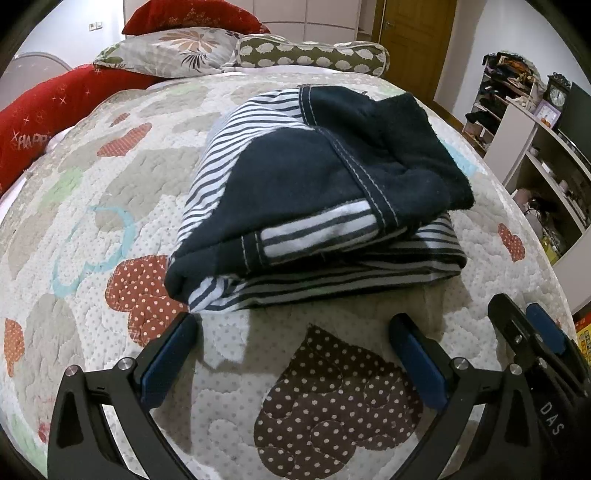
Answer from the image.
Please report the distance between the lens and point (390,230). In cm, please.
7.5 cm.

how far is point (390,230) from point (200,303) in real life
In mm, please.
83 mm.

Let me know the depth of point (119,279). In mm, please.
108 mm.

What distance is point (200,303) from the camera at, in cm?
9.2 cm.

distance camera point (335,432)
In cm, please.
7.1 cm.

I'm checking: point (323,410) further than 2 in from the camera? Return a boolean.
True

